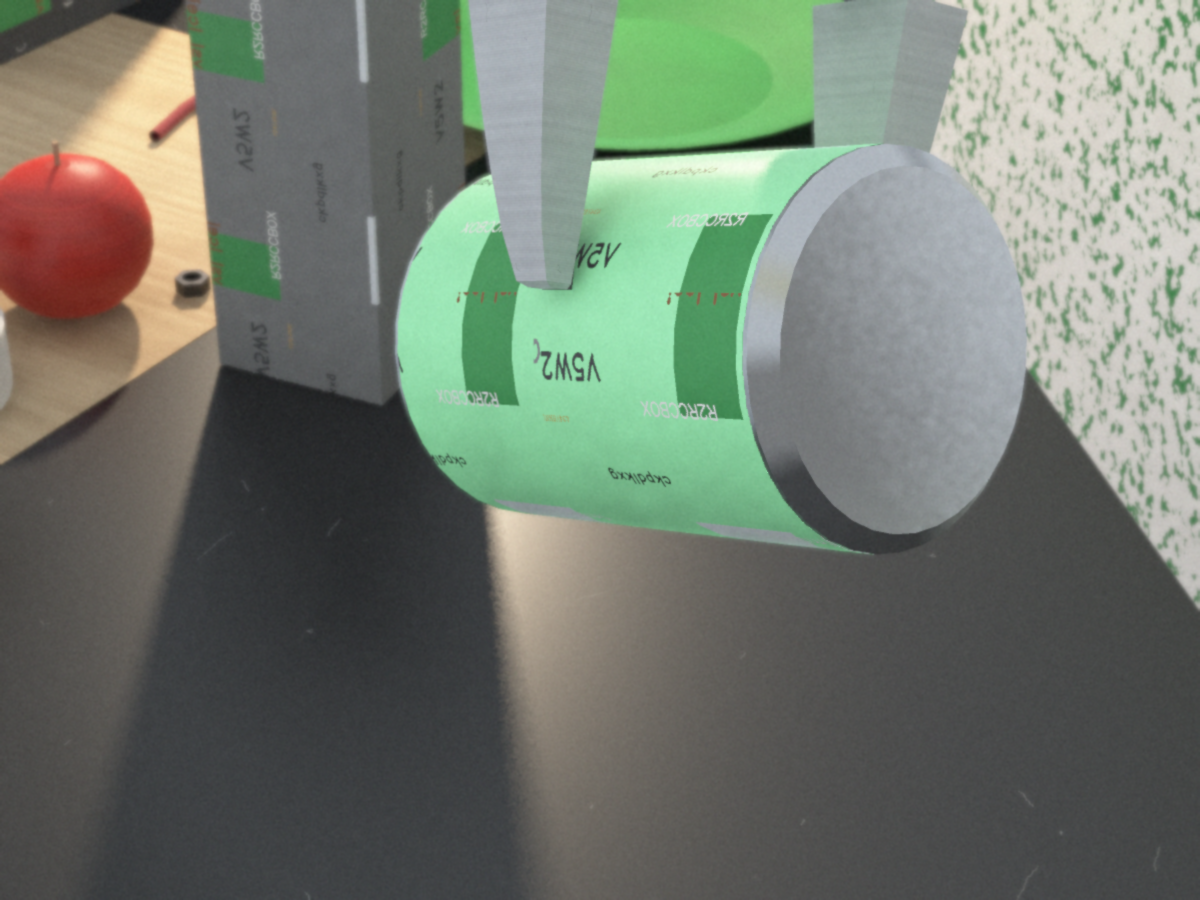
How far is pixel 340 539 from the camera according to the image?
0.836 m

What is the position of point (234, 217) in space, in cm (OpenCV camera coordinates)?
(-14.1, -9.0, 89.5)

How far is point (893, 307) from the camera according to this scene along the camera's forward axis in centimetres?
41.2

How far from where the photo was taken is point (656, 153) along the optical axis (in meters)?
1.105

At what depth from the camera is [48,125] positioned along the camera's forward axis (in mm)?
1124

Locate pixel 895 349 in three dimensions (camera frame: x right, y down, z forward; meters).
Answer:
(0.053, -0.018, 0.413)

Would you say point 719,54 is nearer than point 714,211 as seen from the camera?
No

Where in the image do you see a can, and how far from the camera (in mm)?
(728,350), 398 mm

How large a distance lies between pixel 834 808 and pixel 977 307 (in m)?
0.321

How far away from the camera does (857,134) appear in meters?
0.480

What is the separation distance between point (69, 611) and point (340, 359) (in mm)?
164

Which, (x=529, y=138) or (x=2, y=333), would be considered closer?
(x=529, y=138)

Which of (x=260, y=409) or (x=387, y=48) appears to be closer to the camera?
(x=387, y=48)

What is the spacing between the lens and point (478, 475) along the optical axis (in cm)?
47.2

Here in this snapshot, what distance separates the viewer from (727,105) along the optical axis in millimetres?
1141

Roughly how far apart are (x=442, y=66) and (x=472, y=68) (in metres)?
0.287

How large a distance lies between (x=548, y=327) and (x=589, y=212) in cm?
2.4

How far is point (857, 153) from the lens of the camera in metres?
0.409
